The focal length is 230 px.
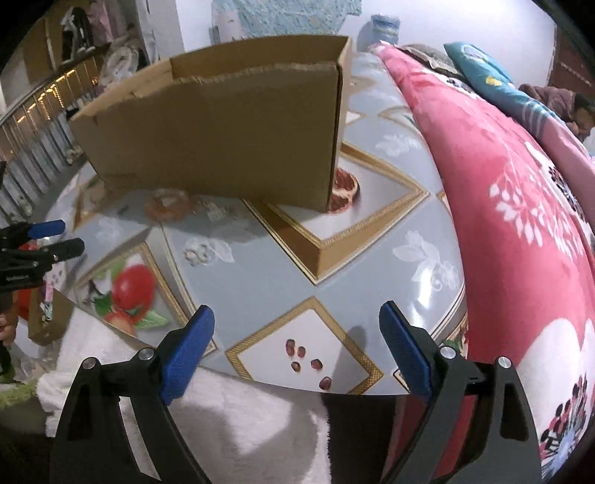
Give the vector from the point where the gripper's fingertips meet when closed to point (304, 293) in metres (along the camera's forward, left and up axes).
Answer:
(0.017, -0.005, 0.006)

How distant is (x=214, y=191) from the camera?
0.192 meters

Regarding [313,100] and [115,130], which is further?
[115,130]

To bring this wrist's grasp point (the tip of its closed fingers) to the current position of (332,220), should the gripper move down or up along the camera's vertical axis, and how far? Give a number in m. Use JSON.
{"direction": "up", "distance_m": 0.057}

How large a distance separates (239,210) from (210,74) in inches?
11.01

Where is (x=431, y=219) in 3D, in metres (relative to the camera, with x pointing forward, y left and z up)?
(0.168, -0.116, 0.023)

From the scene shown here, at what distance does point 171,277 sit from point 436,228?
0.214 m

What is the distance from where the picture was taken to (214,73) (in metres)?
0.274

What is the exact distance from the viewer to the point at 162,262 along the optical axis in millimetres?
162

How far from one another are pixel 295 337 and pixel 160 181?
0.631ft

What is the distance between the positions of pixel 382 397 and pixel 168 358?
127mm

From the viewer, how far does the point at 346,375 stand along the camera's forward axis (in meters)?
0.116

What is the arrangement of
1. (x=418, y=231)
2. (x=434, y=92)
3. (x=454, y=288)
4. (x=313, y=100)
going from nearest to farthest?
1. (x=313, y=100)
2. (x=454, y=288)
3. (x=418, y=231)
4. (x=434, y=92)

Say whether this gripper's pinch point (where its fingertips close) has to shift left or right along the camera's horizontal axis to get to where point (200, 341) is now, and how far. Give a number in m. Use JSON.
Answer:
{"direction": "left", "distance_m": 0.044}

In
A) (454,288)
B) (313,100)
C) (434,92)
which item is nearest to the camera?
(313,100)

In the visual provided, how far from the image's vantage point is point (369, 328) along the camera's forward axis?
0.130 metres

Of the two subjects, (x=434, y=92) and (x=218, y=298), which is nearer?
(x=218, y=298)

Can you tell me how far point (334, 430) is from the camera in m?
0.108

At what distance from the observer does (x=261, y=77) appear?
96mm

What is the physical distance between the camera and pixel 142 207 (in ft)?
0.649

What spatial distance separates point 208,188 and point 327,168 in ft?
0.358

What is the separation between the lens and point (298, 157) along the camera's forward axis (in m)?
0.141

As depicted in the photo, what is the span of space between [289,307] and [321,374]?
4.7 cm

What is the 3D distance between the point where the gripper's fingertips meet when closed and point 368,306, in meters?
0.047

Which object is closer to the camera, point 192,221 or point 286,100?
point 286,100

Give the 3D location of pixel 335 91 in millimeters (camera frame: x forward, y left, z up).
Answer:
(96, -21, 79)

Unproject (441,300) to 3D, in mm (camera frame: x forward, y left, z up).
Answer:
(132, -102, -37)
